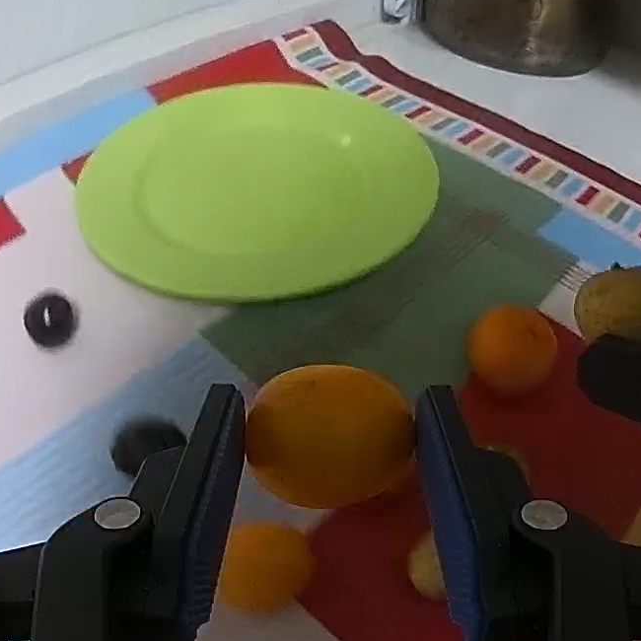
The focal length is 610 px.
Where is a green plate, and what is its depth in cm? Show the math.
Pixel: (235, 194)
Endpoints: (75, 192), (437, 192)
Apparent span = 437 - 75 = 362 px
True span ~ 21.6 cm
Depth = focal length * true span / apparent span = 610 * 21.6 / 362 = 36.4 cm
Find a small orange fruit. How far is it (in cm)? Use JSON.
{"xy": [267, 563], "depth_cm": 18.0}
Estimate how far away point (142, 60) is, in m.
0.436
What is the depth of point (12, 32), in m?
0.361
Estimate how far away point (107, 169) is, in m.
0.366
